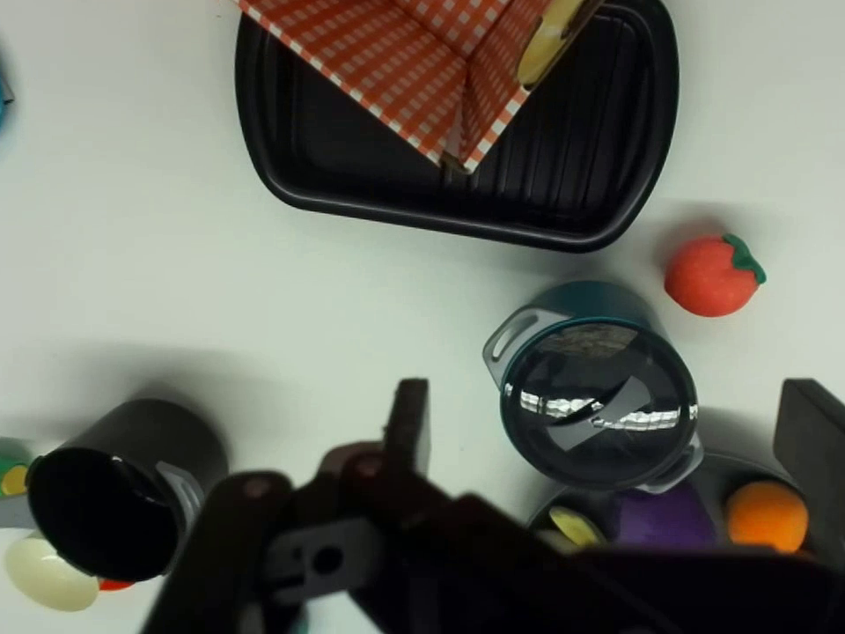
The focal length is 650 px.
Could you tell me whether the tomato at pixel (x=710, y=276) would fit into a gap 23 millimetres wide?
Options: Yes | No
No
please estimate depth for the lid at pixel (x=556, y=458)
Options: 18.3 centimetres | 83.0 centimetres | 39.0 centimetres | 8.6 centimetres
39.0 centimetres
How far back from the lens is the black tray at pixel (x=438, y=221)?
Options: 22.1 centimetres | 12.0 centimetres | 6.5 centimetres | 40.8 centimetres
40.8 centimetres
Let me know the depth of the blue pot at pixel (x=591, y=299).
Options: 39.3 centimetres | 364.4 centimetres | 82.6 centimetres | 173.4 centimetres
39.3 centimetres
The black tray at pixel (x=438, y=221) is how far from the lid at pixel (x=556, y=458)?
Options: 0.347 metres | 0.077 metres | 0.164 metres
0.164 metres
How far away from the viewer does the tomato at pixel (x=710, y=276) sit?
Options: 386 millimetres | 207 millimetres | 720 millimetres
386 millimetres
